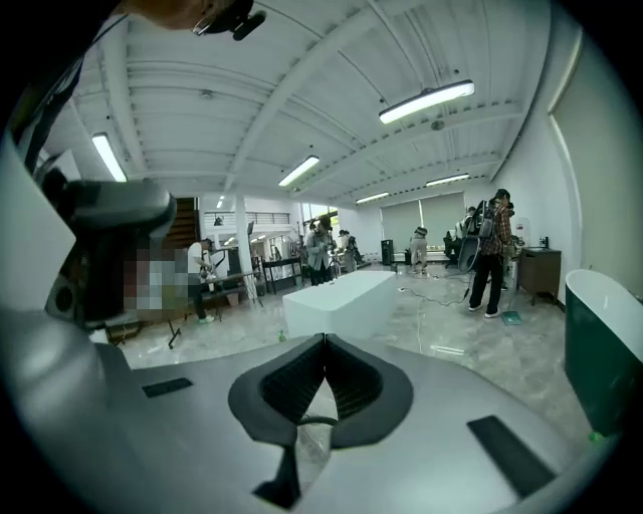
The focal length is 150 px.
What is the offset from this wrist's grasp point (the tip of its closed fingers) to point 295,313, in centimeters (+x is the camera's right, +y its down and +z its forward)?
(-28.0, 50.6, 142.9)

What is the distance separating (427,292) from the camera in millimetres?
2512

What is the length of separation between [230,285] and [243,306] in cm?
93.7

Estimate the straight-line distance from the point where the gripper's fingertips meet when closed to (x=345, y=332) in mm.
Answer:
1314

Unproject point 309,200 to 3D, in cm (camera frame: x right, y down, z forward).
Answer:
(-43.2, -196.1, 474.4)

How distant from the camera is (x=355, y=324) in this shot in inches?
53.87

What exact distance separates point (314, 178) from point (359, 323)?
11.540 ft

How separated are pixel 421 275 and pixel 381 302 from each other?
2761 mm

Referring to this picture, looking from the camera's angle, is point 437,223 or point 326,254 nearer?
point 326,254

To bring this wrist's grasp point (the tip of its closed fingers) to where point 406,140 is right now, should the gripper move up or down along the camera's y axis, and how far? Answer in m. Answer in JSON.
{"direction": "up", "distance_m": 2.075}

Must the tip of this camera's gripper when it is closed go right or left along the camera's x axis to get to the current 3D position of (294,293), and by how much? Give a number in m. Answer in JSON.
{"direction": "left", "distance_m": 0.329}

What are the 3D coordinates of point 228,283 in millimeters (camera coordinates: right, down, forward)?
(-2503, 613, 3632)

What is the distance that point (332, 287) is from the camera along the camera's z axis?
1840 millimetres

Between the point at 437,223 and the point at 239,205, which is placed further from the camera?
the point at 437,223

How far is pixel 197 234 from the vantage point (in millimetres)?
3620

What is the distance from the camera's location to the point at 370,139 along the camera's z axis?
7.419ft

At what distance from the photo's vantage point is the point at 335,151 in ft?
8.630

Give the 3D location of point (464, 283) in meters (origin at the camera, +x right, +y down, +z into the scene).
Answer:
(2.943, 0.482, 2.479)

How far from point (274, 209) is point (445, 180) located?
5.368 meters

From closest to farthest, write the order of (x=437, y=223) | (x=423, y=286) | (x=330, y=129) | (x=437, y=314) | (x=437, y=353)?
(x=437, y=353)
(x=437, y=314)
(x=330, y=129)
(x=423, y=286)
(x=437, y=223)

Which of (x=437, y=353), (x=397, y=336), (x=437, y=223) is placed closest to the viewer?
(x=437, y=353)

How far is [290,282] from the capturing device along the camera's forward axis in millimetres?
4491

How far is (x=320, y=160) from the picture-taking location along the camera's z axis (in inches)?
115.44

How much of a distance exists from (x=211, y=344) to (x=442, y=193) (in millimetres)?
6495

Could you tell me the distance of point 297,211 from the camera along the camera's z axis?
5171mm

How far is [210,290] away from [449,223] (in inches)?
282.24

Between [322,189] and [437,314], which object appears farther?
[322,189]
